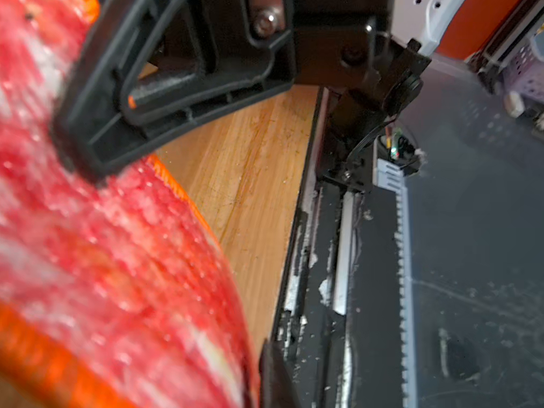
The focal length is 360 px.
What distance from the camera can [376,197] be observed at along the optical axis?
0.47 metres

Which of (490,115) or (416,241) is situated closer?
(416,241)

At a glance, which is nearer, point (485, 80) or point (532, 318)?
point (532, 318)

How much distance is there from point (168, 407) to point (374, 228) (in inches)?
15.70

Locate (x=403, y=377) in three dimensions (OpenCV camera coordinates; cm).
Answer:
(11.2, 14.1, 35.8)

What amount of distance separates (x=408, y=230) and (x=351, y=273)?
0.10 meters

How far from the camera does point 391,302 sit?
396 millimetres

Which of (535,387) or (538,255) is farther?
(538,255)

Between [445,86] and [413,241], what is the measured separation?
339 mm

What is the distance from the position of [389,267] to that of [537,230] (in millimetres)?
236

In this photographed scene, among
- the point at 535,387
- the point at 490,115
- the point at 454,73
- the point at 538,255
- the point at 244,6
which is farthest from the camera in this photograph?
the point at 454,73

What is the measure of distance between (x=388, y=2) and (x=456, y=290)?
1.278ft

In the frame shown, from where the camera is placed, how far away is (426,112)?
595 mm

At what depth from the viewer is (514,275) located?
465 millimetres

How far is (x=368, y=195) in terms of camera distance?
1.524ft

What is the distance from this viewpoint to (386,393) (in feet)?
1.13

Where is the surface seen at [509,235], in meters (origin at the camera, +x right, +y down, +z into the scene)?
(0.287, 0.032, 0.500)

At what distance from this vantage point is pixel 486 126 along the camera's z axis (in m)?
0.62

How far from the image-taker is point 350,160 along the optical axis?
47.3 cm

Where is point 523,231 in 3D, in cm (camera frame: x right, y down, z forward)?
(31.0, 2.8, 51.0)

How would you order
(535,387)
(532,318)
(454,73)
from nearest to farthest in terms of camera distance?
1. (535,387)
2. (532,318)
3. (454,73)

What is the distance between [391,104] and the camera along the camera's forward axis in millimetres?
436

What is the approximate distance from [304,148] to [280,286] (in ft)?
0.60
